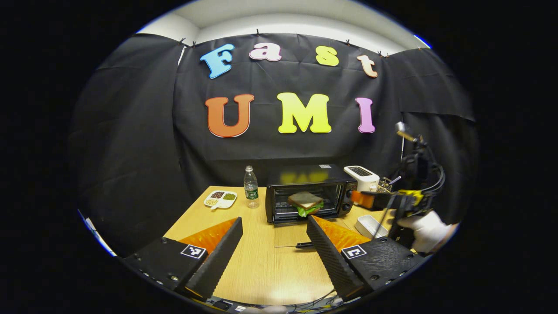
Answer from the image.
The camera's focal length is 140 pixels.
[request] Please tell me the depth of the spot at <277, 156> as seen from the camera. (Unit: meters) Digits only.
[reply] 0.816
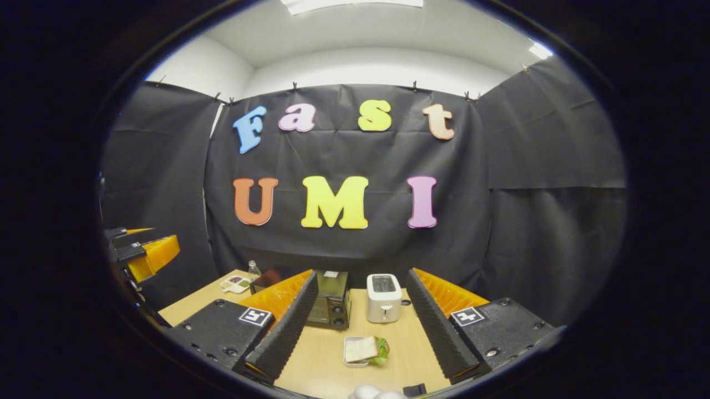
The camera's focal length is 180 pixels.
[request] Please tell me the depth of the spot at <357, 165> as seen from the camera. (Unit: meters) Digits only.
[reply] 0.922
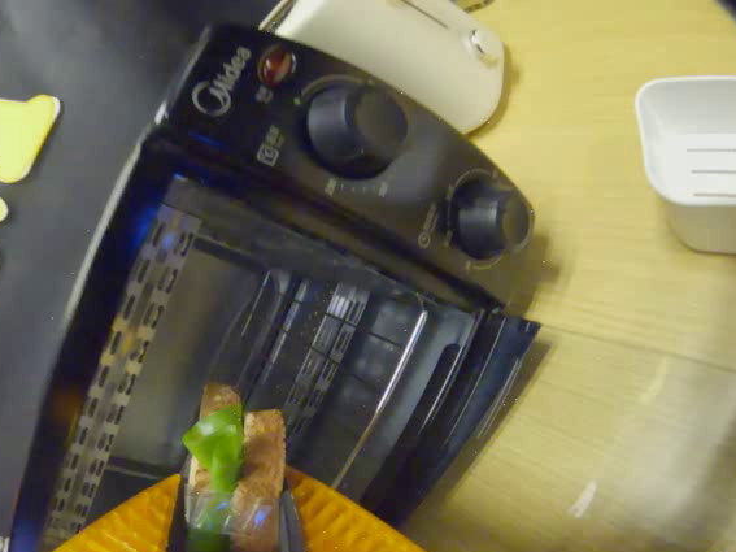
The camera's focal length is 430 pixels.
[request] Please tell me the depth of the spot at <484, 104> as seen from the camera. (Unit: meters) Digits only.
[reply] 0.260
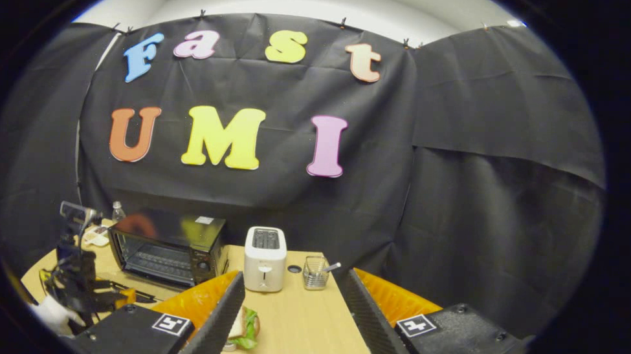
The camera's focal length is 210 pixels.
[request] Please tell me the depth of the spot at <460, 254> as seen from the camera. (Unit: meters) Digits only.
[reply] 0.585
